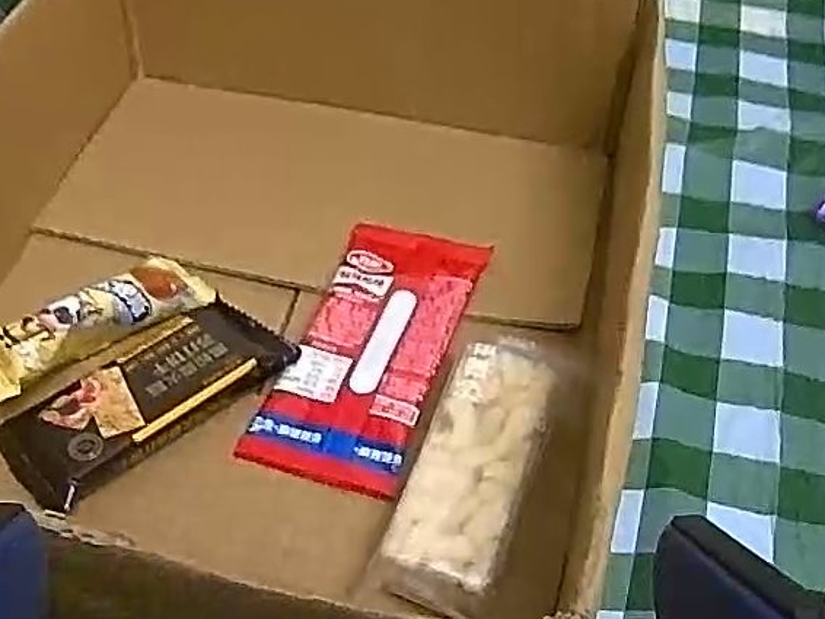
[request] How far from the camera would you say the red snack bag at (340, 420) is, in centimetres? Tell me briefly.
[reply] The red snack bag at (340, 420) has a depth from the camera of 42.2 centimeters.
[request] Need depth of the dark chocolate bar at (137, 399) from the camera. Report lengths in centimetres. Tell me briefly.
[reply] Measured from the camera, the dark chocolate bar at (137, 399) is 41.7 centimeters away.
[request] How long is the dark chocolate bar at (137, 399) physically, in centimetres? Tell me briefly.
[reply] Measured end to end, the dark chocolate bar at (137, 399) is approximately 11.8 centimeters.
